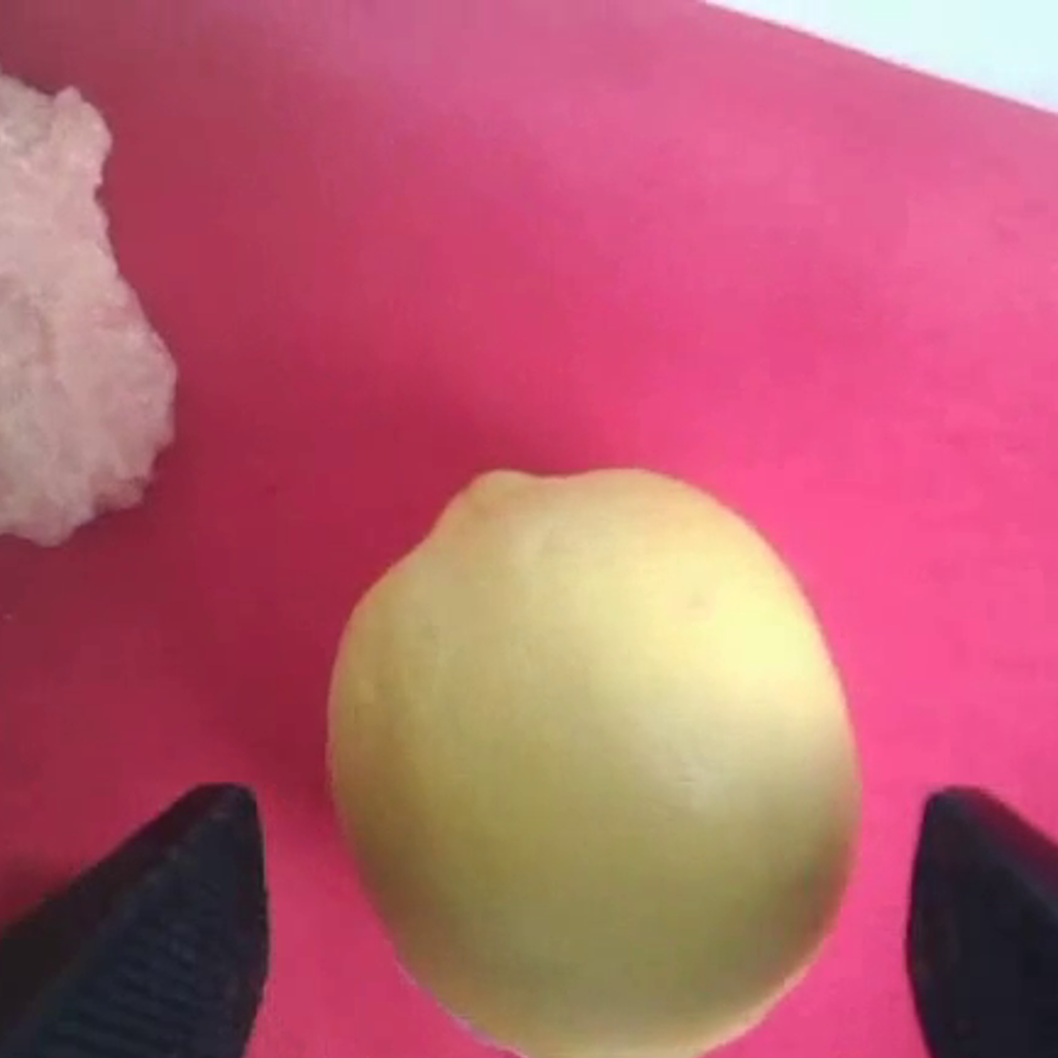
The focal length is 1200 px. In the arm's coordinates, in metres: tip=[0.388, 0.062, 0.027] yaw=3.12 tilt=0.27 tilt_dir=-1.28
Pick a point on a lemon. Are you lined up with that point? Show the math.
Lemon: pixel (590, 734)
Spot straight below the gripper: (599, 875)
Gap right in the image ≈ -0.001 m
Gap up in the image ≈ 0.017 m
Image right, in the arm's axes = (cos(yaw), sin(yaw)) = (cos(3.12), sin(3.12)) = (-1.000, 0.022)
Image up, in the arm's axes = (-sin(yaw), cos(yaw)) = (-0.022, -1.000)
Move = gap right × image right + gap up × image up = -0.001 × (-1.000, 0.022) + 0.017 × (-0.022, -1.000) = (0.001, -0.017) m
Target = tip + move = (0.388, 0.062) + (0.001, -0.017) = (0.389, 0.045) m
Distance to move = √(0.001² + (-0.017)²) = 0.017 m
Lined up (within 0.02 m)? 0.017 < 0.02, so yes
